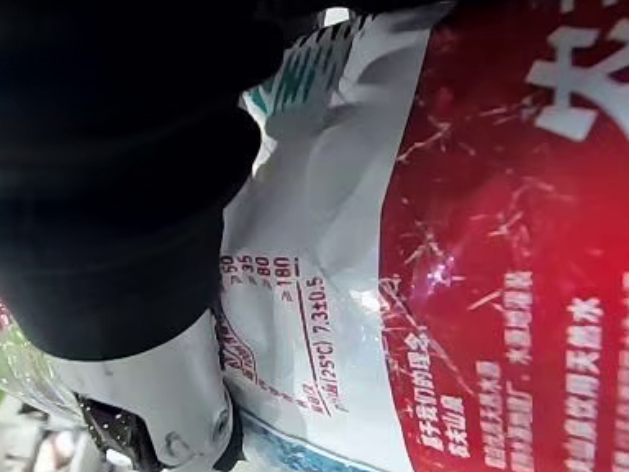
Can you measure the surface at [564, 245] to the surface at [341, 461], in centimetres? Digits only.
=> 5.0
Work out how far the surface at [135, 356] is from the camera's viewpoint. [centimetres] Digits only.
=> 7.0
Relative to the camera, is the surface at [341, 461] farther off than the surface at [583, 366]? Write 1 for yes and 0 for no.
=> 1
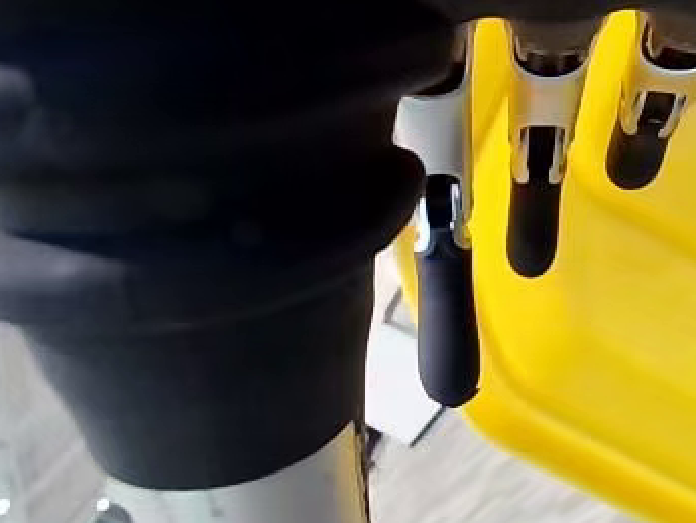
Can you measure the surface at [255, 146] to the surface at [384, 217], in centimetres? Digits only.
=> 1.6
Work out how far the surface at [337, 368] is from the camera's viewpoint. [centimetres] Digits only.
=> 6.8
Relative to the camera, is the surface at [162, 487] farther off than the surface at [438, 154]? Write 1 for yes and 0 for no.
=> 0
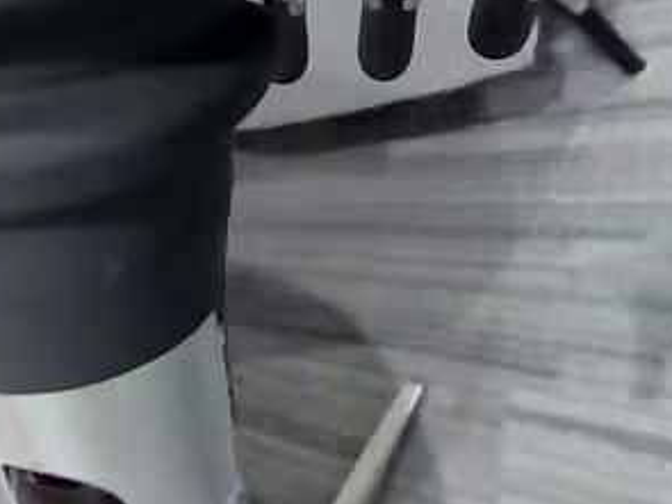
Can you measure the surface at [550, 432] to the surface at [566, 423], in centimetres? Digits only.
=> 1.7
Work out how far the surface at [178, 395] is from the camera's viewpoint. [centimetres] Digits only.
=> 7.1
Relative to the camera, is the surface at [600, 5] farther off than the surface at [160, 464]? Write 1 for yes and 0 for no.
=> 1
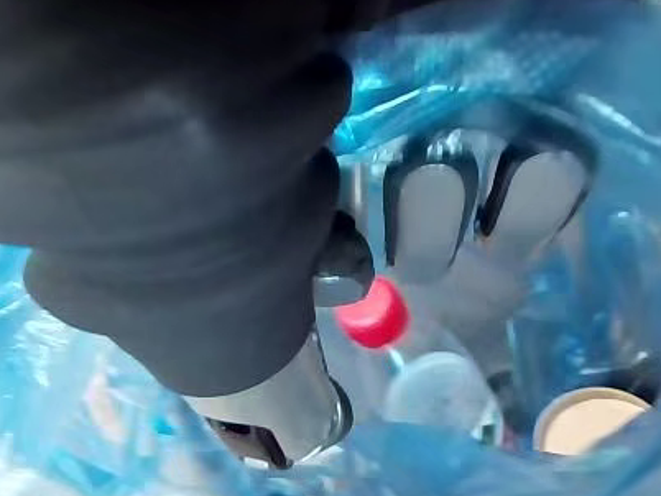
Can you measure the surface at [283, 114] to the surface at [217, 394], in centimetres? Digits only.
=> 4.5
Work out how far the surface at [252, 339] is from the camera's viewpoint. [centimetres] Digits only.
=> 7.2
